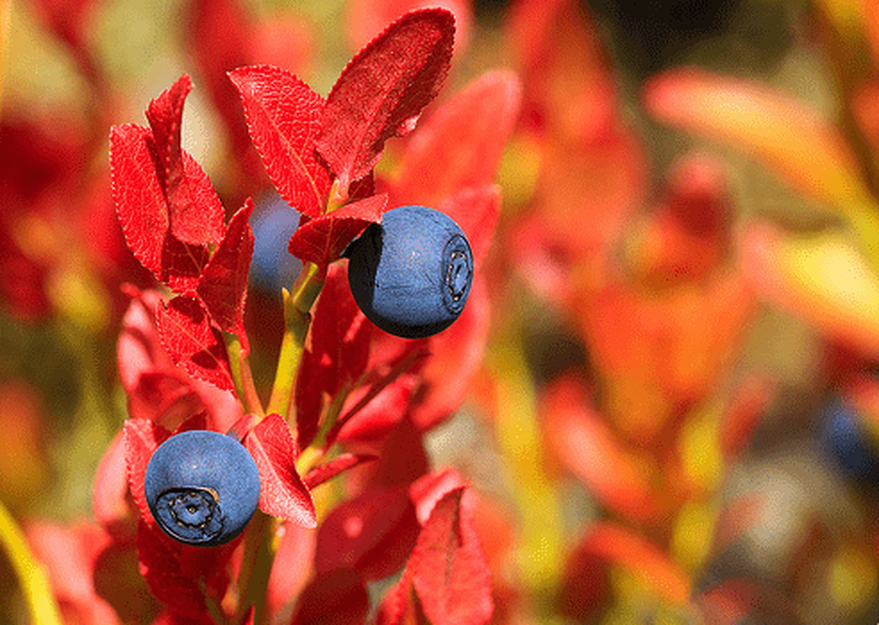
[request] What distance is the blueberry located at (411, 272) from the camera at? Measure in mm.
[reply] 78
